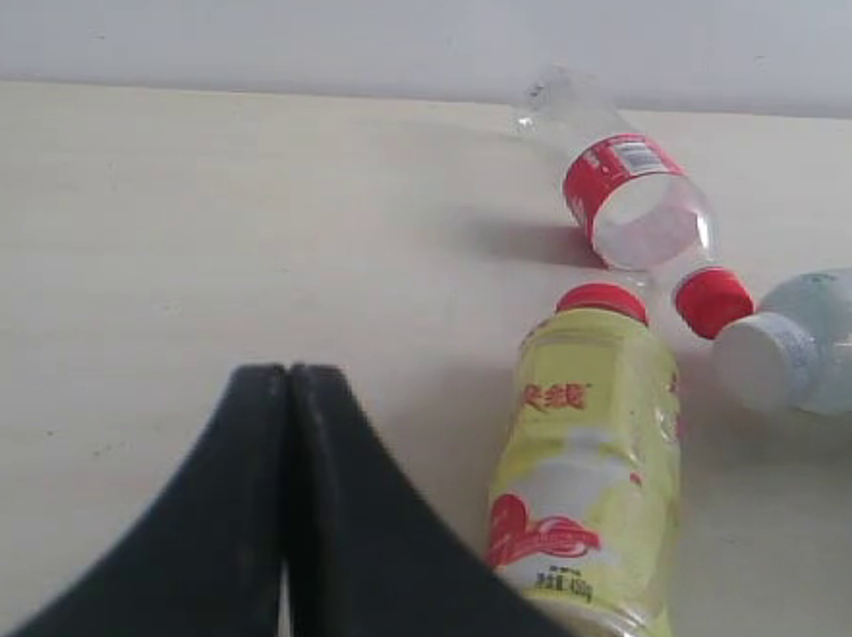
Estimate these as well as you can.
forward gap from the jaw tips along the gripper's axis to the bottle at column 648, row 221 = 35.1 centimeters
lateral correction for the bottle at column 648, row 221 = right
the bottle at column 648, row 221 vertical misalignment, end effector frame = 11.8 centimeters down
